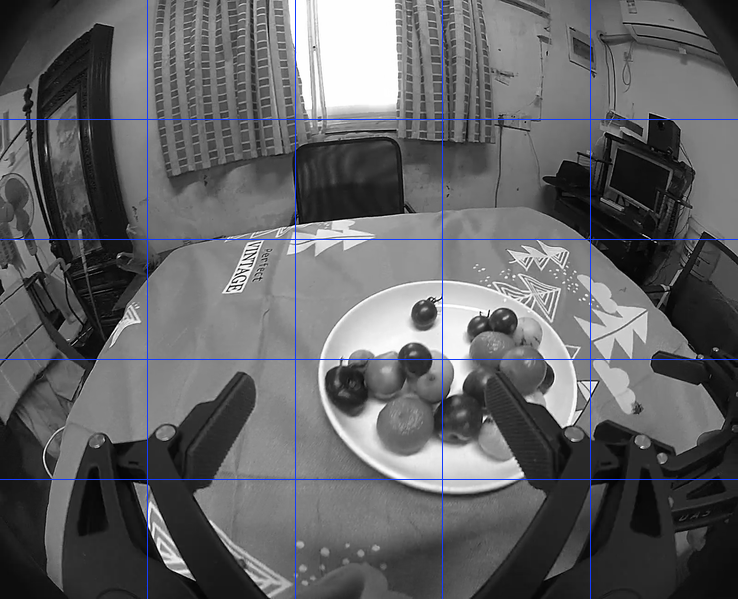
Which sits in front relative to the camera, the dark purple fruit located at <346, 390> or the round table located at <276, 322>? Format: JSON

{"result": "dark purple fruit"}

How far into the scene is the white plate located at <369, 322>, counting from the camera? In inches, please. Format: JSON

{"result_in": 12.5}

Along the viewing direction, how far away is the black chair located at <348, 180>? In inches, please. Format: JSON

{"result_in": 40.7}

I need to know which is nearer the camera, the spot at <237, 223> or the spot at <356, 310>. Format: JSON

{"result": "spot at <356, 310>"}

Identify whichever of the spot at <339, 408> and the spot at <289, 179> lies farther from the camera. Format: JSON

{"result": "spot at <289, 179>"}

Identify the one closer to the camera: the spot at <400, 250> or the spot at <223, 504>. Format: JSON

{"result": "spot at <223, 504>"}

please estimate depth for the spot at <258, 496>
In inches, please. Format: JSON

{"result_in": 7.0}

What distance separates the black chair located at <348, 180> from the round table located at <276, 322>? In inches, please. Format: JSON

{"result_in": 32.8}

